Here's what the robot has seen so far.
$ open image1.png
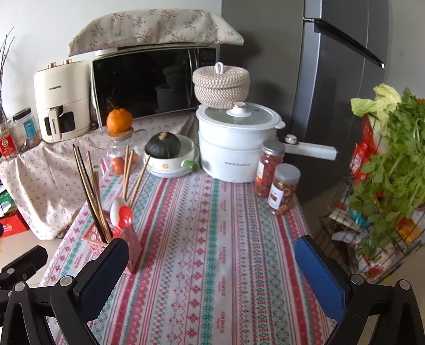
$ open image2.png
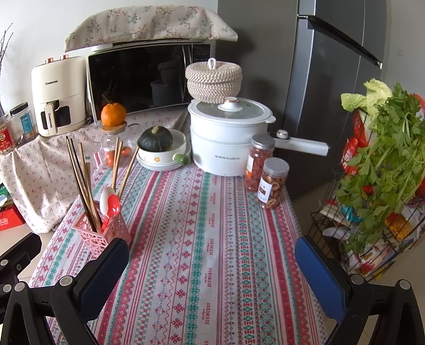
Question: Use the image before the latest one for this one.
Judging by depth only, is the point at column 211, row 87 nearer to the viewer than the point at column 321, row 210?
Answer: Yes.

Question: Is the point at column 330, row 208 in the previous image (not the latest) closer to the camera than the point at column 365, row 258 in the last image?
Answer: No.

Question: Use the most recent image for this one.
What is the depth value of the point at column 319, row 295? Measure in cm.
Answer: 7.0 cm.

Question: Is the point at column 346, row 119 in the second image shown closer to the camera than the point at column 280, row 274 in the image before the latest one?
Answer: No.

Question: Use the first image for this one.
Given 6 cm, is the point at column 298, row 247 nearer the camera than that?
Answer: No.

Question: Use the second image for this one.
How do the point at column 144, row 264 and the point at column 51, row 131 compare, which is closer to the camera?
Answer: The point at column 144, row 264.

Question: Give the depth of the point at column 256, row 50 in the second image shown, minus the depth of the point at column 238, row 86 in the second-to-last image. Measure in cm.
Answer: 18.0 cm.

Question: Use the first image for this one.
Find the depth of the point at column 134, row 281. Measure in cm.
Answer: 30.9 cm.

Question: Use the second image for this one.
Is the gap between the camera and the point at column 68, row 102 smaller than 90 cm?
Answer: Yes.

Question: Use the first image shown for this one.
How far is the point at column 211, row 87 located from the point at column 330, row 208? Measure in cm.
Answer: 52.4 cm.

